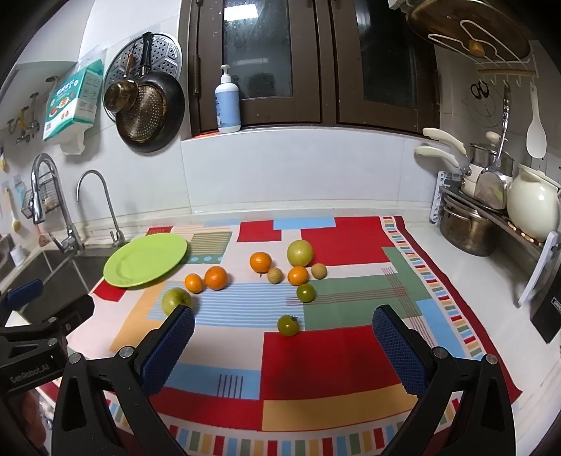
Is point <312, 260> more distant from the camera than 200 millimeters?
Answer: yep
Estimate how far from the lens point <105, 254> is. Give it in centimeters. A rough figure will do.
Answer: 50 centimeters
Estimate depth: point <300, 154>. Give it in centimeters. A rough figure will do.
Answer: 50 centimeters
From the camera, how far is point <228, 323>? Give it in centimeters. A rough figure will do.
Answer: 29 centimeters
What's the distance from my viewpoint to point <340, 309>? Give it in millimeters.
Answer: 304 millimeters
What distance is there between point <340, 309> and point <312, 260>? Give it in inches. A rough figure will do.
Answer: 5 inches
